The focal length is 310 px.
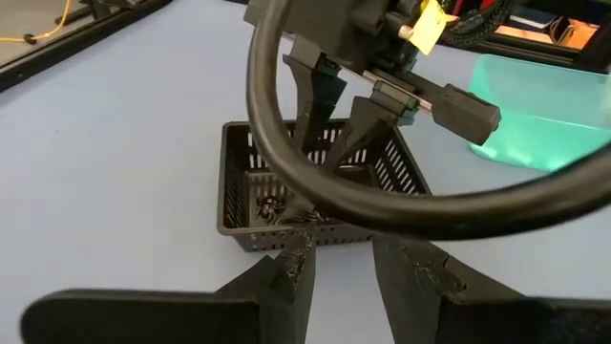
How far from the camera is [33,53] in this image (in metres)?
0.391

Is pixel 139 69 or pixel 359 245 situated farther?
pixel 139 69

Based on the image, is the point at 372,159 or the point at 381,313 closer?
the point at 381,313

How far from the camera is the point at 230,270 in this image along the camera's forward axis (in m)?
0.233

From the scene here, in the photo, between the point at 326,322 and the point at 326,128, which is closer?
the point at 326,322

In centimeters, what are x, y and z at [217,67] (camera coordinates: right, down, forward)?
(-12.7, -15.0, 42.8)

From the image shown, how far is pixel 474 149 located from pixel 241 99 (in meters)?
0.279

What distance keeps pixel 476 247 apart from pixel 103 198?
32.8 centimetres

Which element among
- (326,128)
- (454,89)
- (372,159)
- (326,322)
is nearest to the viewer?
(454,89)

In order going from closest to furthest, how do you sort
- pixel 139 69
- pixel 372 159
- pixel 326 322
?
pixel 326 322
pixel 372 159
pixel 139 69

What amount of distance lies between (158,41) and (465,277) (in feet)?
1.741

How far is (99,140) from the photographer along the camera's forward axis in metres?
0.315

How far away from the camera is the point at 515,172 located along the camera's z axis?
33.4 cm

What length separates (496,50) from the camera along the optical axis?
20.43 inches

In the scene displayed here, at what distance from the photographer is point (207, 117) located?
354 mm

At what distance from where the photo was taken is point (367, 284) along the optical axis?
0.773ft

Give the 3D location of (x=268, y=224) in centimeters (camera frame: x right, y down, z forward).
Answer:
(-3.3, 4.1, 26.2)

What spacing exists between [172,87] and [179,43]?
121 mm

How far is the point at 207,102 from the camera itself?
14.66 inches

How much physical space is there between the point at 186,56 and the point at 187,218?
28.4cm

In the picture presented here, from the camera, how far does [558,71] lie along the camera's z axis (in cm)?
35.6

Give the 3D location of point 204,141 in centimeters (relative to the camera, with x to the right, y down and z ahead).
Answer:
(-11.0, -3.5, 32.7)

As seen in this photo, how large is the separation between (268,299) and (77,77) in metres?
0.472
